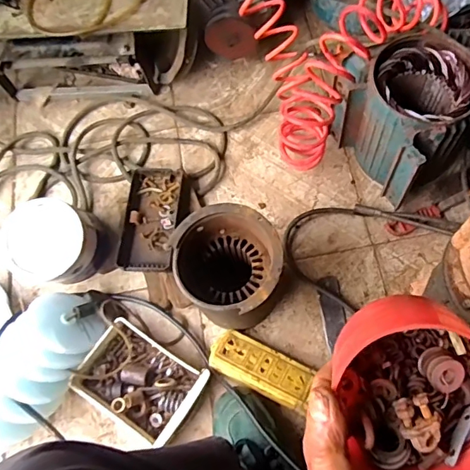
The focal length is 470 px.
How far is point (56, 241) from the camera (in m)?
0.686
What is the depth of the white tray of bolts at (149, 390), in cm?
69.5
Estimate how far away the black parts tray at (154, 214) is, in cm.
80.3
